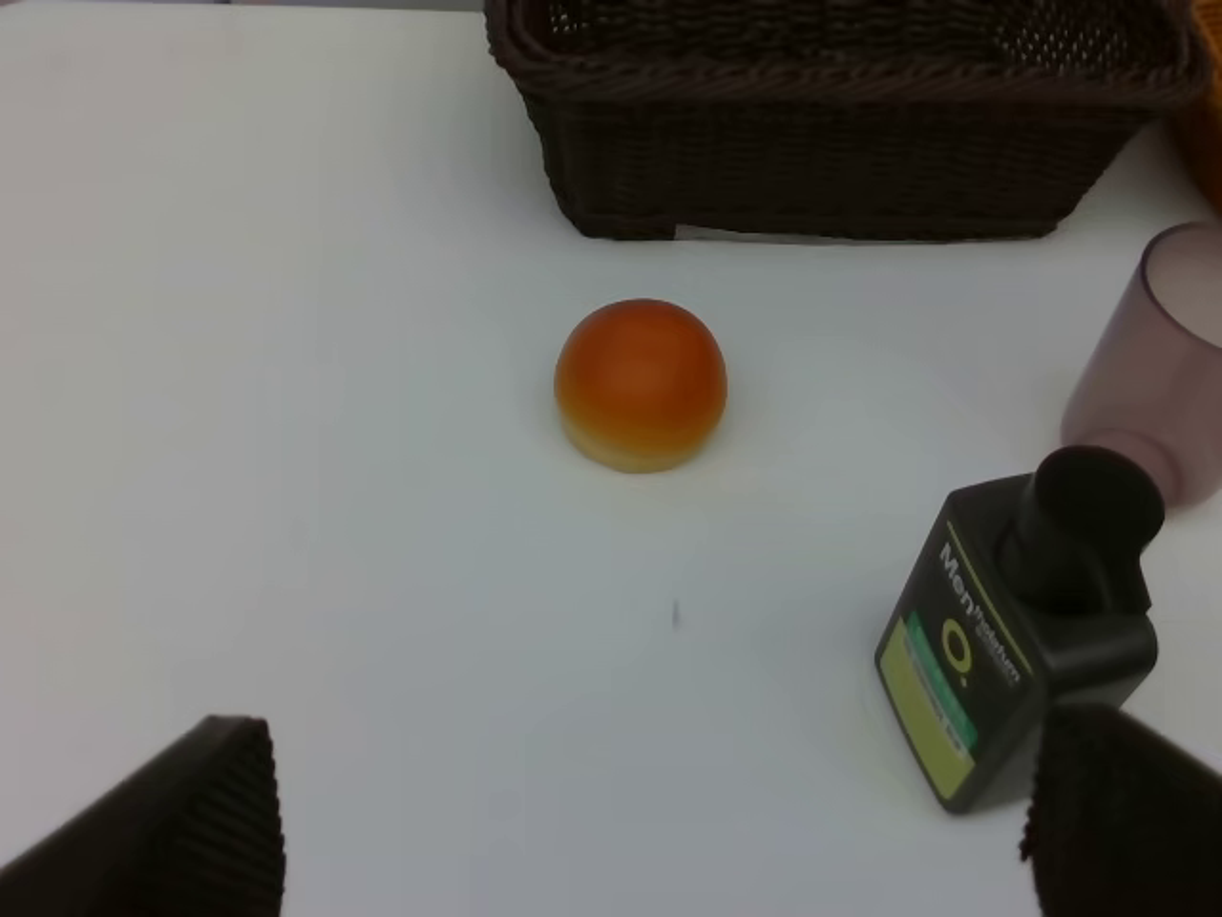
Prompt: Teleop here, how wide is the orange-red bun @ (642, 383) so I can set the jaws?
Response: roughly 0.065 meters

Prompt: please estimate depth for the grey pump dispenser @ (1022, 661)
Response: 0.306 meters or so.

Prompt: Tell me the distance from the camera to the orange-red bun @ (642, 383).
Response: It's roughly 0.421 meters from the lens.

